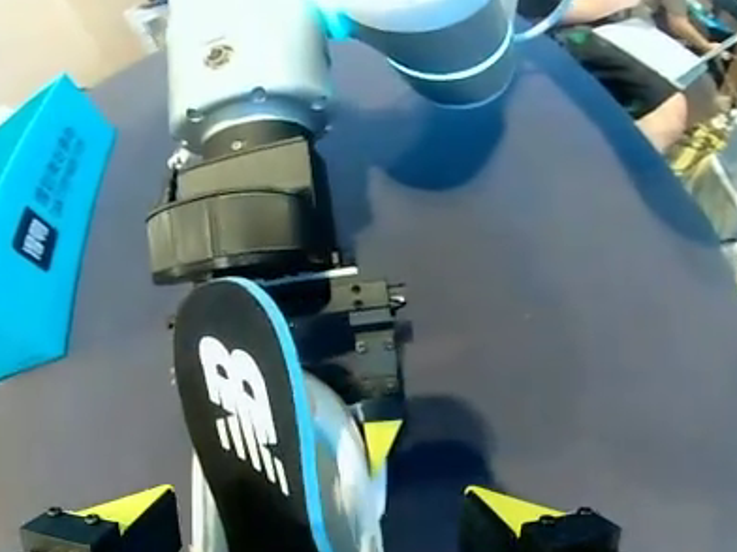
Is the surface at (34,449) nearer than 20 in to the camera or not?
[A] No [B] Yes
[B] Yes
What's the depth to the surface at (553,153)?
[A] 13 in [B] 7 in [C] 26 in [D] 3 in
[A] 13 in
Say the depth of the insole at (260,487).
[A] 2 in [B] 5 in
[B] 5 in
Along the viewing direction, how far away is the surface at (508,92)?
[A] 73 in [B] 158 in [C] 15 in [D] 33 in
[C] 15 in
